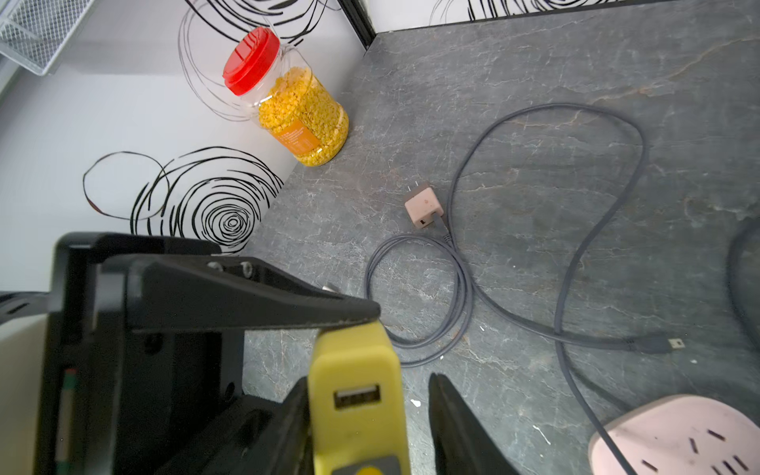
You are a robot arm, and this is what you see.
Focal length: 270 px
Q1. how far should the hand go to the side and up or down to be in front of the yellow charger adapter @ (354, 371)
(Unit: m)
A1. 0.005 to the left, then 0.027 up

